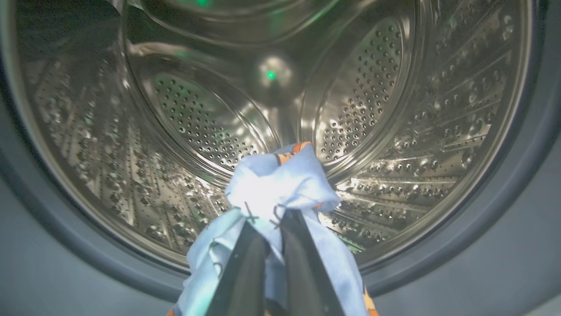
In the real scene, pixel <153, 298> and pixel <140, 278> are separated by 2.1 cm, point to point.
In this image, the depth of pixel <140, 278> is roughly 16.1 cm.
Pixel <126, 305> appears at a camera distance of 14.8 cm.
From where the picture was taken, pixel <121, 282> is about 15.4 cm away.
The distance between the lens and pixel <111, 240> is 15.8 cm.
The distance between the lens and pixel <138, 285> is 16.2 cm.
